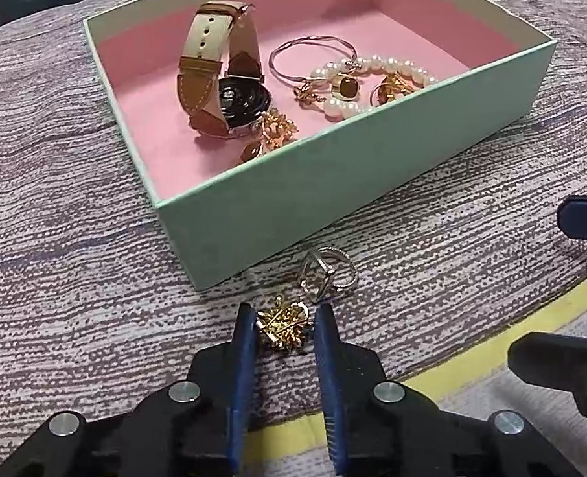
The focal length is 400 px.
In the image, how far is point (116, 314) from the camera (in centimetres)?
12.7

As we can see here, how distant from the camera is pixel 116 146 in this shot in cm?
17.8

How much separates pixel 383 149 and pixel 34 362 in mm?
143

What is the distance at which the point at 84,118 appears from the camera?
190mm

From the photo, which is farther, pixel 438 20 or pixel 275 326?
pixel 438 20

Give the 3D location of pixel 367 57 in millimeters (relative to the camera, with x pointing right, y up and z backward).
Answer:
(42, 101, -204)

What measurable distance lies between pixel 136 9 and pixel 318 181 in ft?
0.482

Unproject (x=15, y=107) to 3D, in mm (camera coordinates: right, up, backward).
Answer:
(-175, 80, -196)

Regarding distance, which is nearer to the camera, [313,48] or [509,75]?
[509,75]

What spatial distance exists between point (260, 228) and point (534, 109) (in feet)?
0.588

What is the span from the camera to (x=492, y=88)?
14.3 cm

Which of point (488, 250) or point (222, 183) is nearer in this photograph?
point (222, 183)

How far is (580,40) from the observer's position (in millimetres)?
267

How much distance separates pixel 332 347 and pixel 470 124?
0.115 meters

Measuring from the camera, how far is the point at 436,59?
215 mm

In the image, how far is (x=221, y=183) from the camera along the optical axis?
0.101 m

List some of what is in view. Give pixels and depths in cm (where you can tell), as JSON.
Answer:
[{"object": "brown-strap watch", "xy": [219, 80]}, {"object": "thin bangle", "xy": [310, 54]}, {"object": "mint box", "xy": [349, 177], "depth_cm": 13.2}, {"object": "silver ring", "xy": [326, 278]}, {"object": "gold leaf brooch", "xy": [282, 325], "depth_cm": 12.4}, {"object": "pearl bracelet", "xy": [337, 109]}]

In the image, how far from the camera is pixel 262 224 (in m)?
0.124
